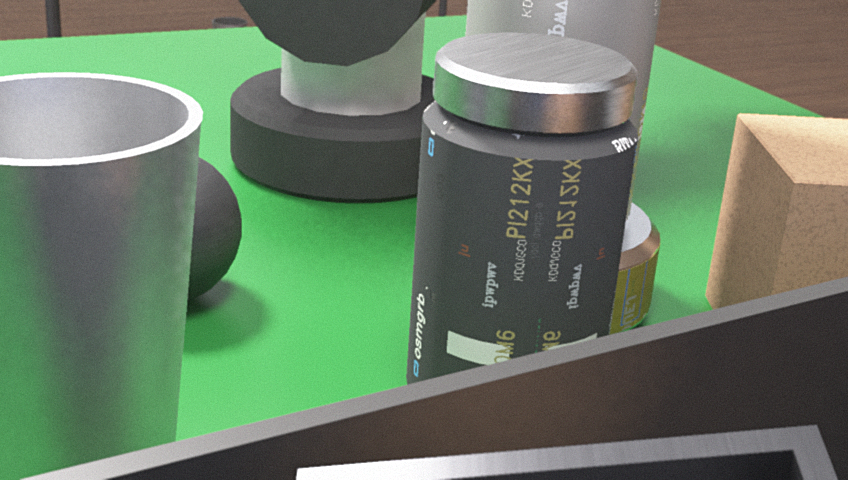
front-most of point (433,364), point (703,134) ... point (433,364)
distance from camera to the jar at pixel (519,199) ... 32.0 centimeters
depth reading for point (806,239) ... 37.5 centimeters
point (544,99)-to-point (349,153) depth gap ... 20.1 centimeters
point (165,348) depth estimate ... 28.7 centimeters
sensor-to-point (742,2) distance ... 433.2 centimeters
